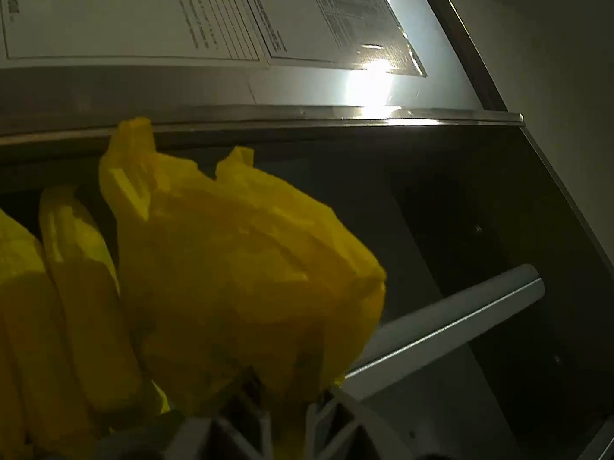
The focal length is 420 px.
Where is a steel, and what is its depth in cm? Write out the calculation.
Position in the image: (407, 344)
Edges: (426, 306), (451, 350)
Size in pixels = √((451 - 426)² + (350 - 306)²) = 51 px
Physical size ≈ 2.5 cm
Distance = focal length · physical size / size in pixels = 420 · 2.5 / 51 = 20.6 cm
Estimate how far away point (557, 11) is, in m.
1.091
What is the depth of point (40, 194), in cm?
14.6
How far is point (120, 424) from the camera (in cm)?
13.0
